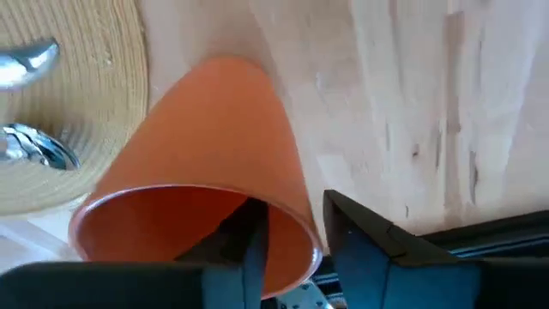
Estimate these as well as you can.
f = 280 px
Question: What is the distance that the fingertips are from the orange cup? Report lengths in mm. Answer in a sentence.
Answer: Distance is 45 mm.

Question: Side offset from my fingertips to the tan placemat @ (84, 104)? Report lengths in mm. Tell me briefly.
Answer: Estimate: 122 mm to the left.

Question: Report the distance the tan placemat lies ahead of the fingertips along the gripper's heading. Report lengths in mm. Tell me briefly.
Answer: 69 mm along the approach axis.

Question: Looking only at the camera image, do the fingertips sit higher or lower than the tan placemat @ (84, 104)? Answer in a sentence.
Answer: In the camera image, the fingertips appear lower than the tan placemat @ (84, 104).

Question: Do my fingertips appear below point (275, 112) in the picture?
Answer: Yes.

